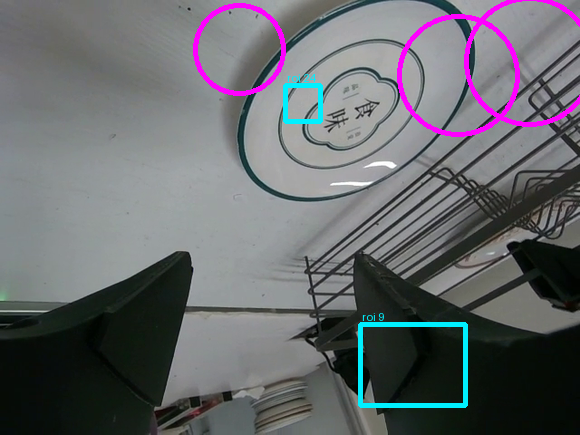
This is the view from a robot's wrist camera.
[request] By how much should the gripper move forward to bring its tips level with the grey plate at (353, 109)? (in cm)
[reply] 15.9 cm
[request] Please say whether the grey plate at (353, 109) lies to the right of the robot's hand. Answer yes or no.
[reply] yes
